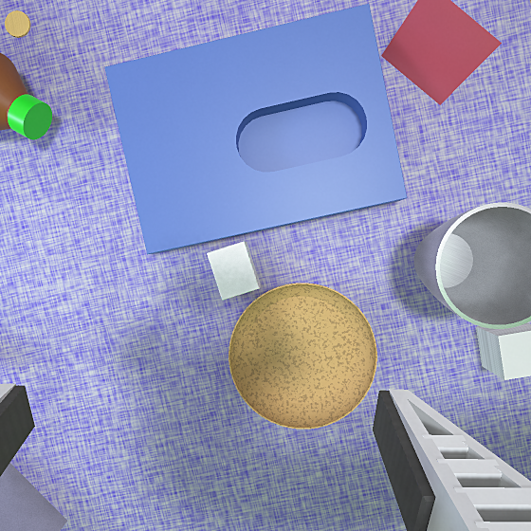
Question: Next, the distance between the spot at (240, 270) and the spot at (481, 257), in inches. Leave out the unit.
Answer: 8

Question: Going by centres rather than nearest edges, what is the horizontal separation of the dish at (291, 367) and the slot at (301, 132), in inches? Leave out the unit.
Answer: 7

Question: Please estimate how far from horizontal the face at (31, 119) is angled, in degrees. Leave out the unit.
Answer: 90

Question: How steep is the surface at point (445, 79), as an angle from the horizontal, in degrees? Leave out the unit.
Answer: 66

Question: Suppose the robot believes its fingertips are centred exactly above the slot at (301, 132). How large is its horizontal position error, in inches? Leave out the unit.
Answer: 5

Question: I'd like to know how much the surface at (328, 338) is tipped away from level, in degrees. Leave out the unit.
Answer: 0

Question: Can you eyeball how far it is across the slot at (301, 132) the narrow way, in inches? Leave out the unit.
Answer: 2

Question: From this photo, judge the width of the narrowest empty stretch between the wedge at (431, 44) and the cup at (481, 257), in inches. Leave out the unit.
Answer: 4

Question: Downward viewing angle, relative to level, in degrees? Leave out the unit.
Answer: 86

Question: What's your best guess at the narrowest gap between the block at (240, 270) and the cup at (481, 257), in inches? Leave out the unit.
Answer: 5

